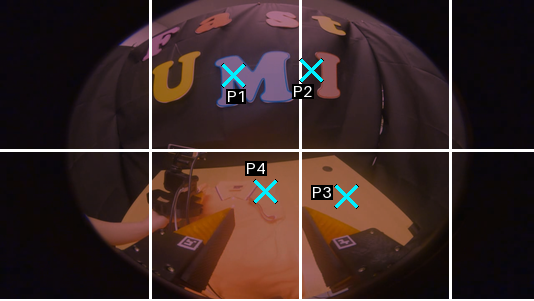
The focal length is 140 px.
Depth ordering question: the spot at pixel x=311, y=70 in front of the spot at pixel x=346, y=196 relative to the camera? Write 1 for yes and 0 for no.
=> 0
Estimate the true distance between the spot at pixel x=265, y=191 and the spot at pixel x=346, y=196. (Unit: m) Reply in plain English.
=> The distance of the spot at pixel x=265, y=191 from the spot at pixel x=346, y=196 is about 0.306 m.
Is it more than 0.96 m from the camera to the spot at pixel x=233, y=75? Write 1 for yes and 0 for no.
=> 0
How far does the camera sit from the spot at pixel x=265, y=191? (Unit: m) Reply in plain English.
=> The spot at pixel x=265, y=191 is at a depth of 0.466 m.
